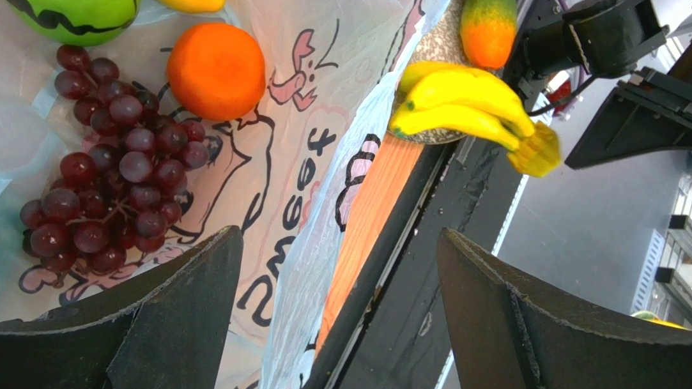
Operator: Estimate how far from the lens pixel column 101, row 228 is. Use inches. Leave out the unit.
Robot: 10.7
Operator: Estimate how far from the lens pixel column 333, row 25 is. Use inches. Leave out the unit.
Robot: 10.8
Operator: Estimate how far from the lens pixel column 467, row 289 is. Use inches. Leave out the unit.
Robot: 4.6
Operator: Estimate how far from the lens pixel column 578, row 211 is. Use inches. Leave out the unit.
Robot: 24.4
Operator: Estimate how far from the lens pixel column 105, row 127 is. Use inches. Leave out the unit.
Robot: 11.3
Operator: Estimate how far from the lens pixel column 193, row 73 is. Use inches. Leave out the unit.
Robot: 11.9
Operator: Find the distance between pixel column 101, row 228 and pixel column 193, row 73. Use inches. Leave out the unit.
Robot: 5.0
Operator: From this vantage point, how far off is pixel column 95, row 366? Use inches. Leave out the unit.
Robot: 2.4
